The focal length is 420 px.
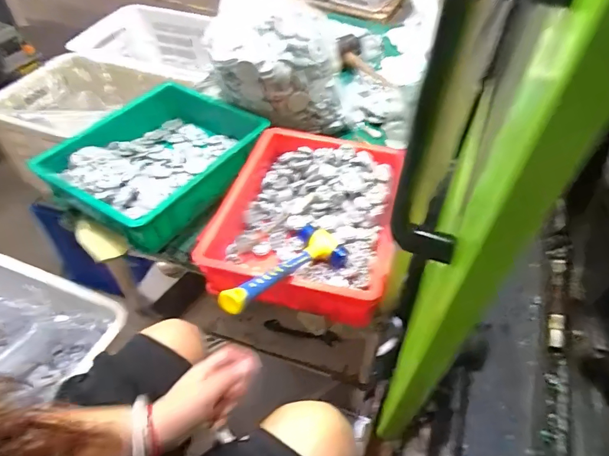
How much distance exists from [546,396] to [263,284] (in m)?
0.391

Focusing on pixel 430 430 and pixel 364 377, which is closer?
pixel 430 430

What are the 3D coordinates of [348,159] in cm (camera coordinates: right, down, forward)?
(8.3, -12.6, 79.4)

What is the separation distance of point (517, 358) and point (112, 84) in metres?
1.339

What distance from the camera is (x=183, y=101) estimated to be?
3.053 ft

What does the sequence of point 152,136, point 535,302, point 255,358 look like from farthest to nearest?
point 152,136
point 535,302
point 255,358

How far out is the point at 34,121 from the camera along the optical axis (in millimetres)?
1102

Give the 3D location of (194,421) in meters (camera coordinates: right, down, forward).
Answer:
(-0.117, 0.207, 0.445)

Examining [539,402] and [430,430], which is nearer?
[430,430]

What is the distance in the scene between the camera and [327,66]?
86.1 centimetres

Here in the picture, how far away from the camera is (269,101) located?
2.806 ft

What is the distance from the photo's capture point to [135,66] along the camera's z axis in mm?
1375

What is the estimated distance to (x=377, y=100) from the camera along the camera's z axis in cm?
104.8

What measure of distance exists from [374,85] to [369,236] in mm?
500

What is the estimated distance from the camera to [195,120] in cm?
96.6

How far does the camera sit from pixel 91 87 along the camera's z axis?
4.596 feet

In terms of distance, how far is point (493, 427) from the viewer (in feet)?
1.624

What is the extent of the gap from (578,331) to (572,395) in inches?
3.30

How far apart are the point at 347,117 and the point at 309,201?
0.299 m

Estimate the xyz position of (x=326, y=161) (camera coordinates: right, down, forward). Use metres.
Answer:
(0.041, -0.124, 0.801)

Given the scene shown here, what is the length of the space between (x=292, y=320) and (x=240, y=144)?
0.397 m

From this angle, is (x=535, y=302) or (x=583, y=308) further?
(x=535, y=302)

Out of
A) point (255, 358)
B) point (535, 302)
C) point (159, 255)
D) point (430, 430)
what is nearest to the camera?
point (430, 430)
